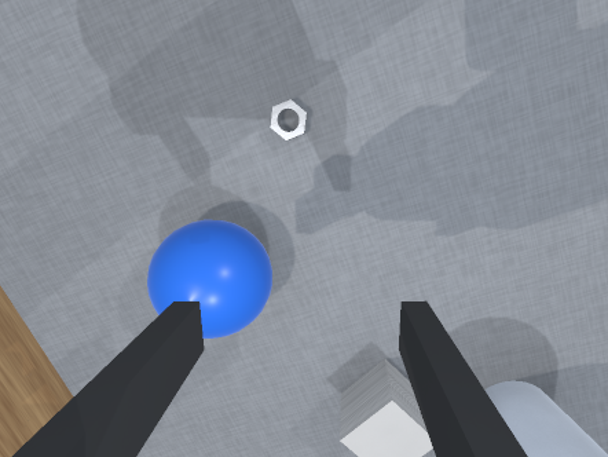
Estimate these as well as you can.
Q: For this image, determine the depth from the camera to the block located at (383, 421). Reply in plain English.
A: The estimated depth of the block located at (383, 421) from the camera is 209 mm.
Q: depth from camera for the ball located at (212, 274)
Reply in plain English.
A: In this image, the depth of the ball located at (212, 274) is roughly 179 mm.
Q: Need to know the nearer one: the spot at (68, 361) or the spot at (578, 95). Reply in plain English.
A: Of the spot at (68, 361) and the spot at (578, 95), the shallower in depth is the spot at (578, 95).
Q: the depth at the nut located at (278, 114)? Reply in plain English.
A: The nut located at (278, 114) lies at roughly 209 mm from the camera.
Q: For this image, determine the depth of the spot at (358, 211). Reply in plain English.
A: Looking through the camera, the spot at (358, 211) is about 225 mm away.
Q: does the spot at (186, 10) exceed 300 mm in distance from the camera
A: No
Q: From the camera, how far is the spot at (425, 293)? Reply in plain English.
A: The spot at (425, 293) lies at roughly 232 mm from the camera.
